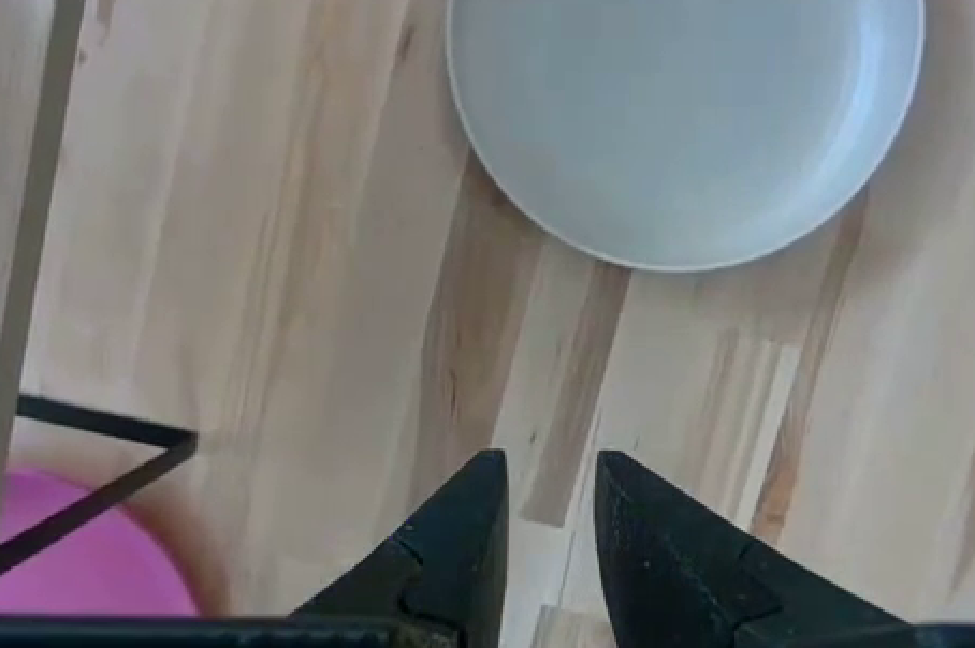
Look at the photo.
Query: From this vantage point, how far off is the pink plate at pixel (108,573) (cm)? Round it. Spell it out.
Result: Thirty-four centimetres
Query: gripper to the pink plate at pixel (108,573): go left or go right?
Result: Left
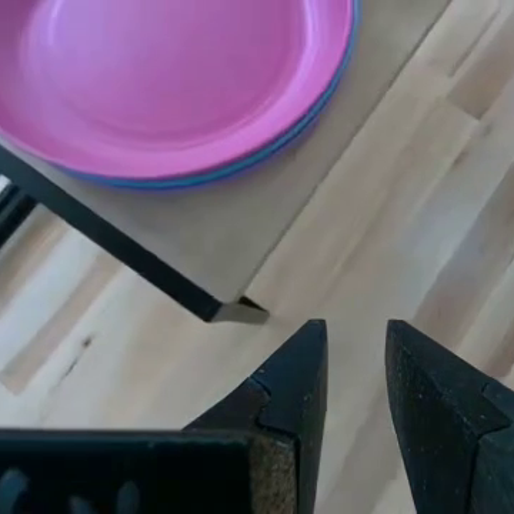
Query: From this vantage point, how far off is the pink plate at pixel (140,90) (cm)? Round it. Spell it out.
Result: Twenty-three centimetres
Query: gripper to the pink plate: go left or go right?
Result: Left
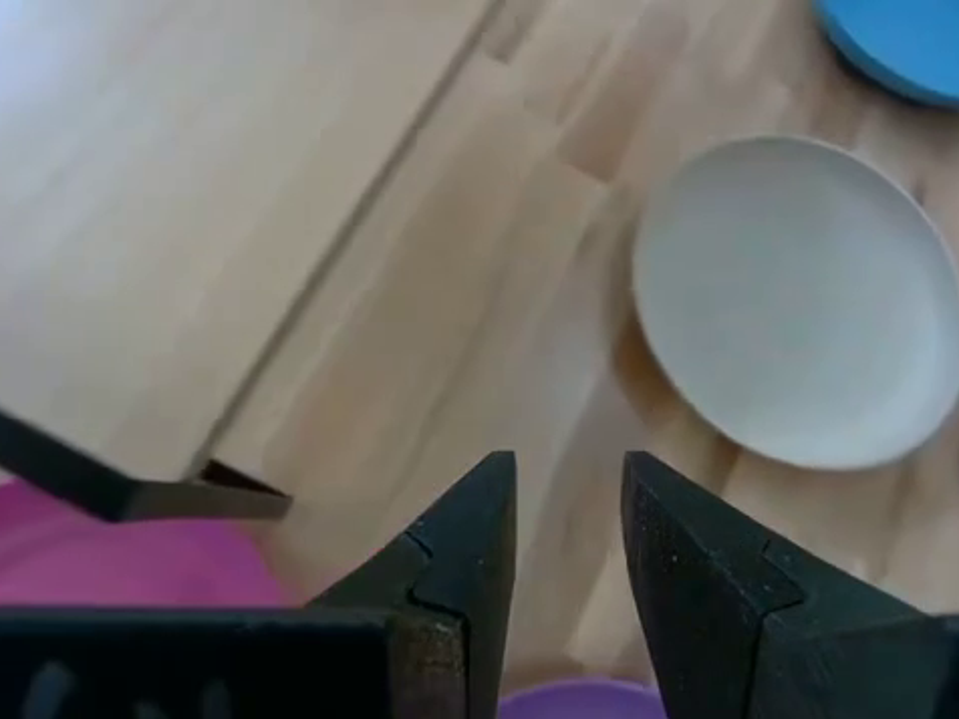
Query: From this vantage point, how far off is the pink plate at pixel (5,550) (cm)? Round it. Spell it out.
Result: Twenty-nine centimetres
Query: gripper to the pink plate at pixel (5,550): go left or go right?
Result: Left
